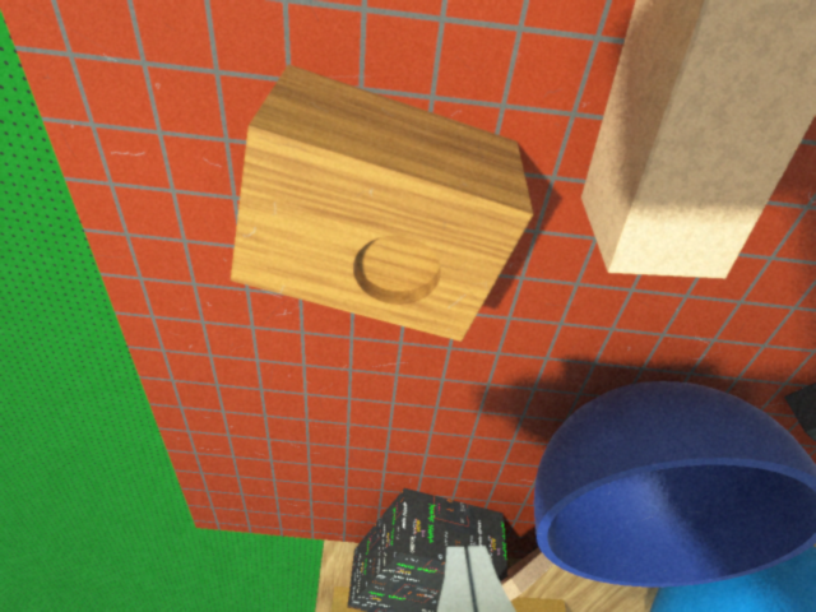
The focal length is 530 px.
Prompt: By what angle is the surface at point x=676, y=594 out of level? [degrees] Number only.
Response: 58

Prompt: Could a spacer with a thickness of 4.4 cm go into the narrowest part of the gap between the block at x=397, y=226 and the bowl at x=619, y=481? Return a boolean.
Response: True

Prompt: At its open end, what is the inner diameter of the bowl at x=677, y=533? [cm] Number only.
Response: 11.6

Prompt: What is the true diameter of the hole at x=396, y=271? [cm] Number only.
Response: 2.7

